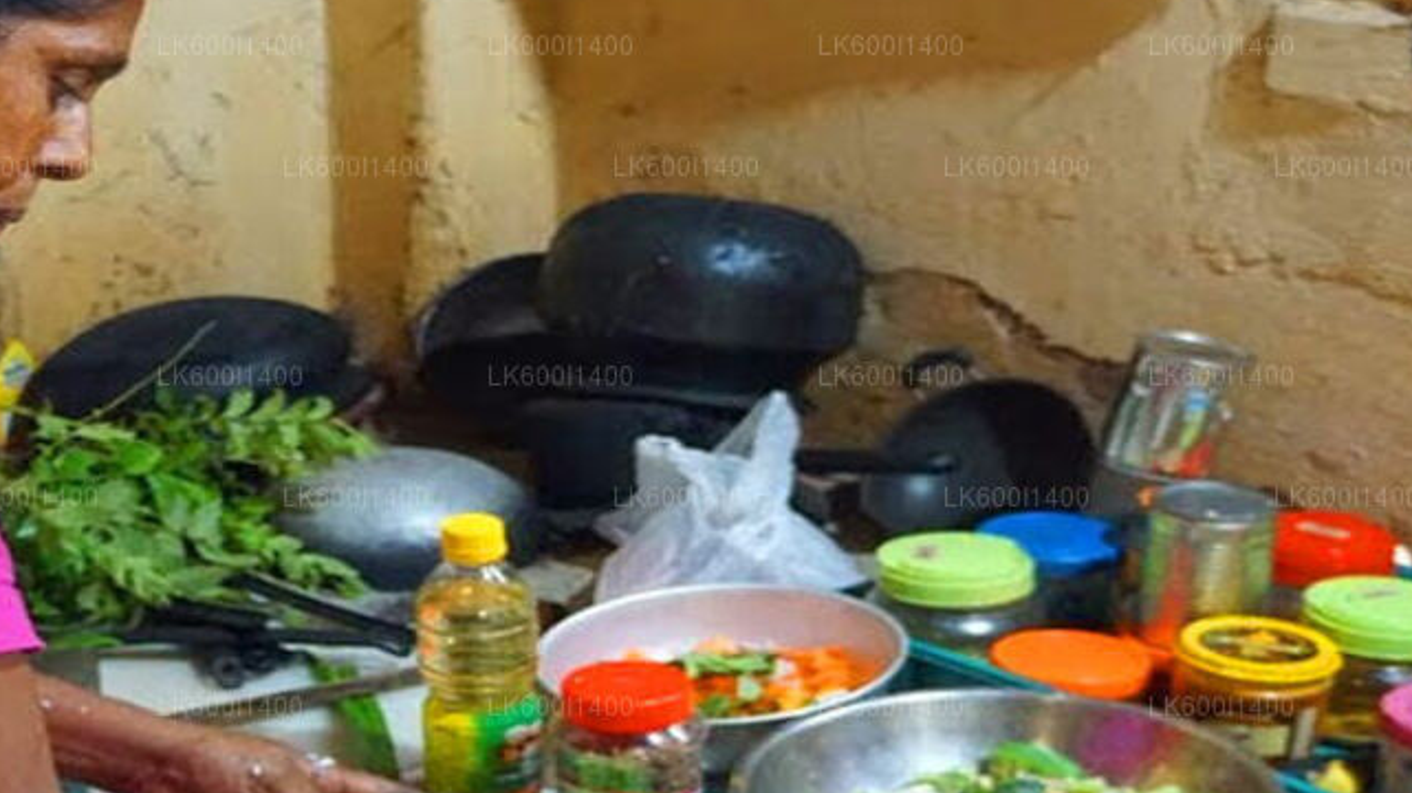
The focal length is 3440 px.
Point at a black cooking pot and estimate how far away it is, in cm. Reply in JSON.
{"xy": [703, 291], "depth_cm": 224.2}
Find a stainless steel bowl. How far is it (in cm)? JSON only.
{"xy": [959, 745], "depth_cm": 188.8}
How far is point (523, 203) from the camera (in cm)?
272.1
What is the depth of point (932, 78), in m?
2.371
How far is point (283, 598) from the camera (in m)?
2.110
